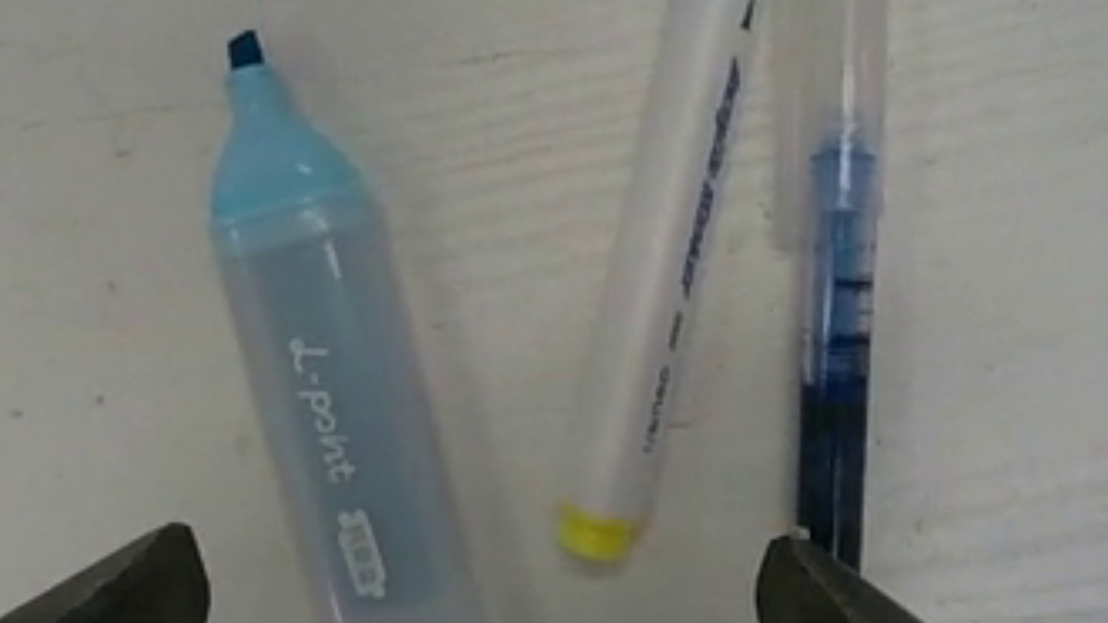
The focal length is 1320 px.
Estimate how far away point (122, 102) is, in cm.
20.0
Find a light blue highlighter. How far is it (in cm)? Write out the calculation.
Pixel: (339, 423)
Endpoints: (254, 408), (419, 364)
Apparent size = sqrt((419 - 254)^2 + (408 - 364)^2) = 171 px
Real size: about 2.6 cm
Depth = focal length * real size / apparent size = 1320 * 2.6 / 171 = 20.1 cm
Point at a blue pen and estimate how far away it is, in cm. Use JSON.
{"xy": [831, 272], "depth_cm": 18.5}
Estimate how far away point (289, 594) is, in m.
0.204
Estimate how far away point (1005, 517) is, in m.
0.191
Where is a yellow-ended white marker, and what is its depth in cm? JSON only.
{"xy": [694, 139], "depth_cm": 18.8}
